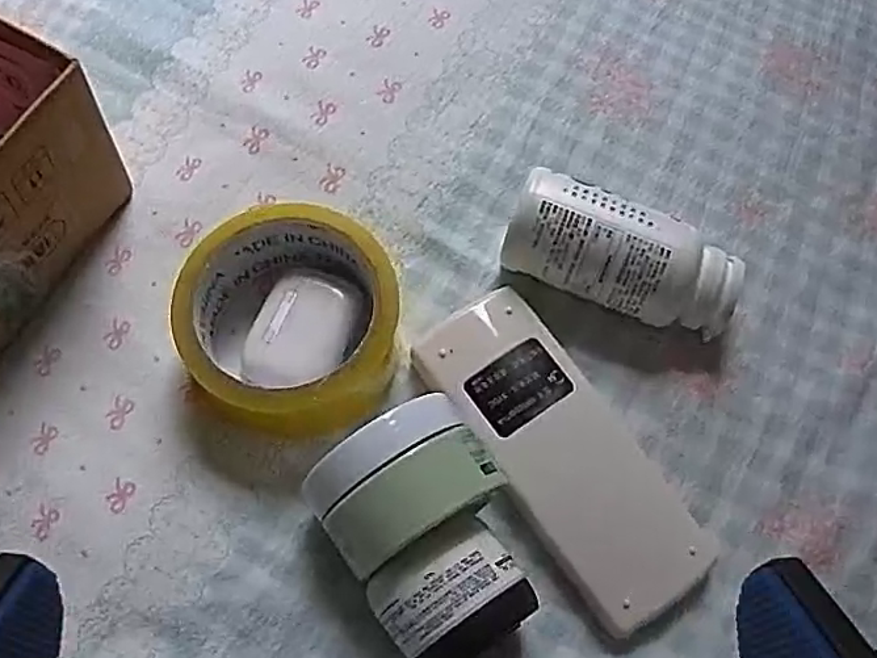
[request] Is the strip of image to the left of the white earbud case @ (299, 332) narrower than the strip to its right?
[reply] yes
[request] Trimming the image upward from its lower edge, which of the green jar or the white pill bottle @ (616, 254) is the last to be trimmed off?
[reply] the white pill bottle
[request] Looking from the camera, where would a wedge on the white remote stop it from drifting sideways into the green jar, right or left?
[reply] left
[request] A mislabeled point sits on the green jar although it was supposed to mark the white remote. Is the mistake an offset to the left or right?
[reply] left
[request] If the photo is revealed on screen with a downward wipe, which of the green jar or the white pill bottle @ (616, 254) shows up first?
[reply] the white pill bottle
